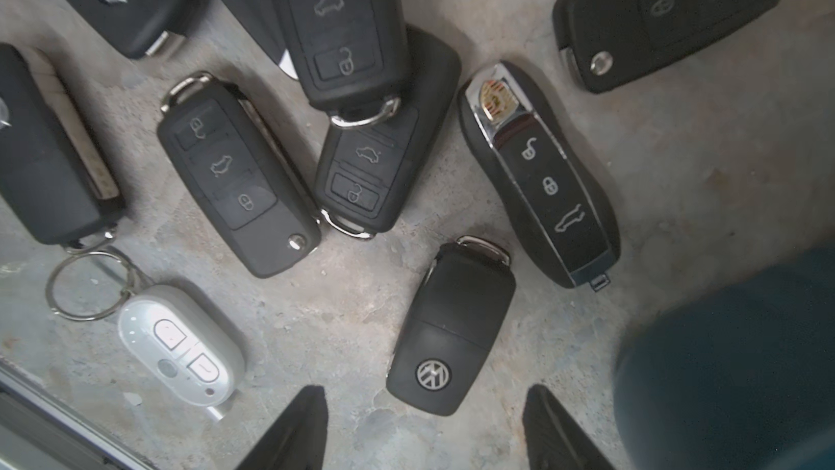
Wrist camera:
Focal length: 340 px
The estimated depth of the storage box from the camera is 9.9 centimeters.
Taking its longest dimension, the black car key measures about 6.9 centimeters.
In reality, the black car key is 3.5 centimeters wide.
